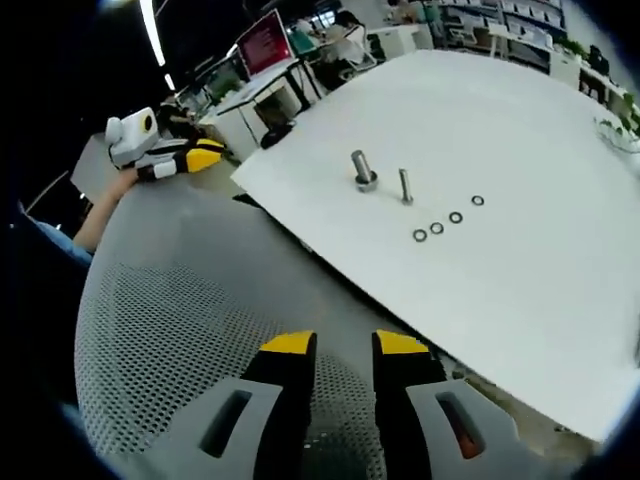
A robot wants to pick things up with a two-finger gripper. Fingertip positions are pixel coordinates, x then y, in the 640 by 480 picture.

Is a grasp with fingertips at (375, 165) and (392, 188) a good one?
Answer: No

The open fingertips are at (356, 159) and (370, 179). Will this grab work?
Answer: Yes

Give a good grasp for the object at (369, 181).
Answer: [[349, 176], [376, 162]]

